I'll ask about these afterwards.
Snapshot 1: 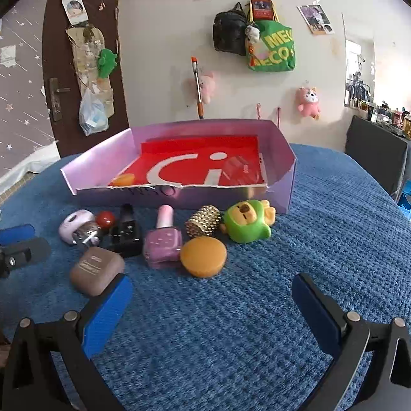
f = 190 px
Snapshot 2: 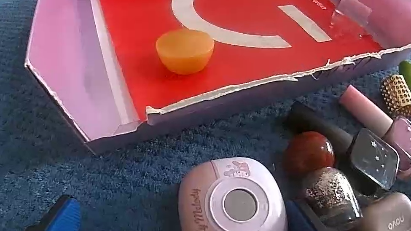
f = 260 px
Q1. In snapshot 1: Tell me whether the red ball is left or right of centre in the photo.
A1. left

